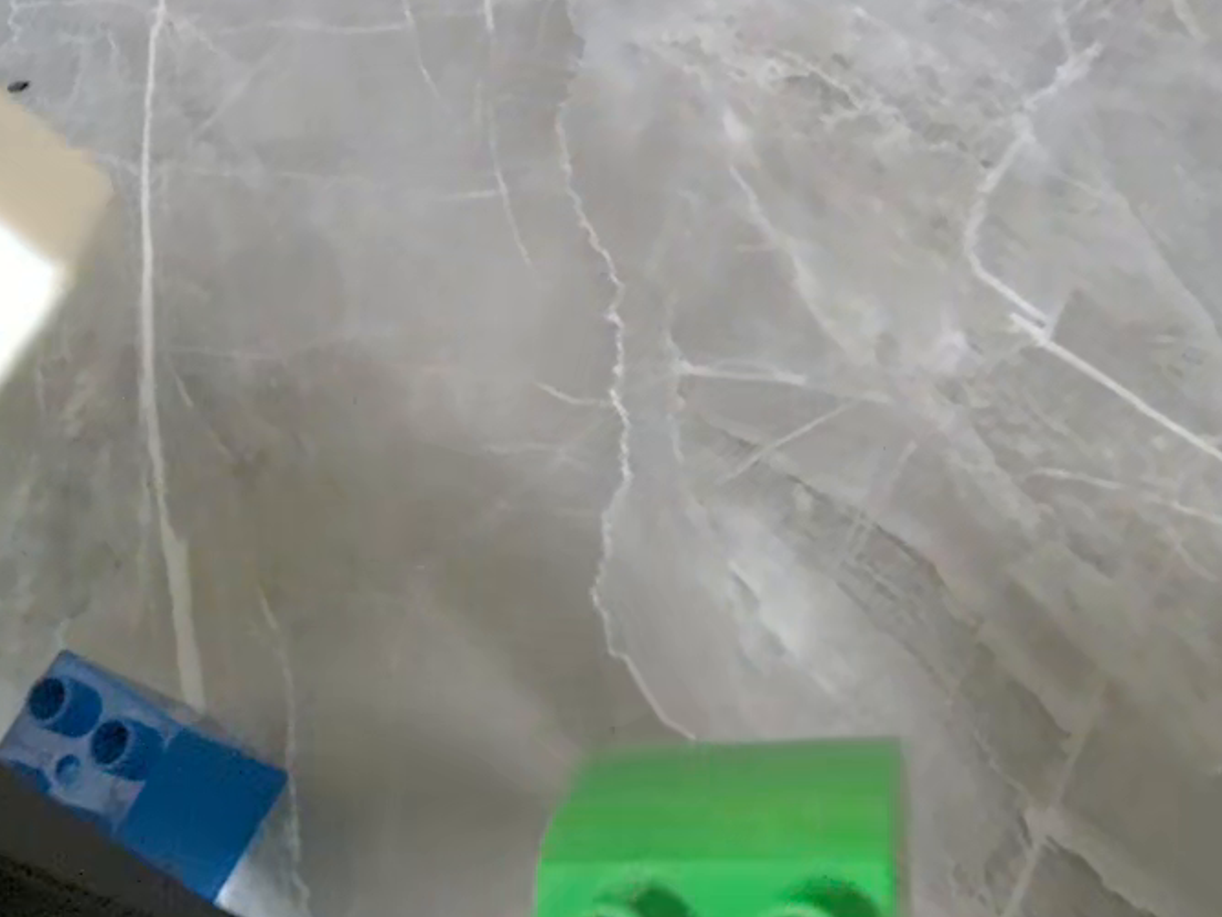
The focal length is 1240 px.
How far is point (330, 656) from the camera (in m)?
0.26
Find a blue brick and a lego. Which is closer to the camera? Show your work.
Blue brick: pixel (94, 745), depth ≈ 21.6 cm
Lego: pixel (716, 852), depth ≈ 10.9 cm
Comparison: 10.9 < 21.6
Answer: lego
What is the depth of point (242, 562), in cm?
27.2
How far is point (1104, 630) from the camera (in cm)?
23.2
